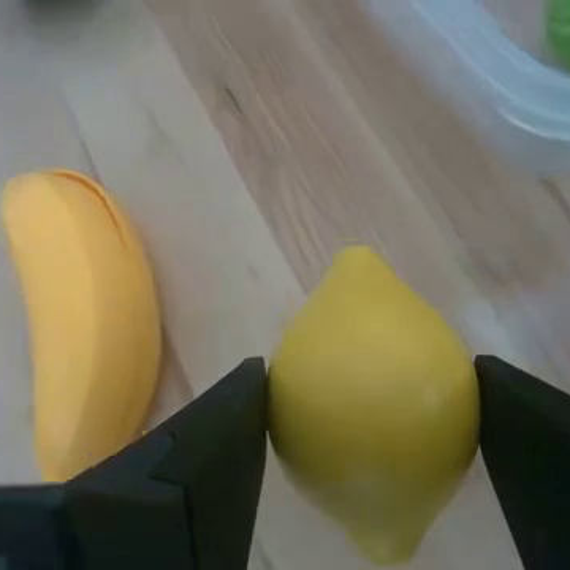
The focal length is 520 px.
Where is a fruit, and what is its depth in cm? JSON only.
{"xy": [374, 385], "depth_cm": 8.8}
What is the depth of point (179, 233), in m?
0.17
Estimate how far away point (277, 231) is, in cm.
16.2
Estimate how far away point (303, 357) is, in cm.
9.5
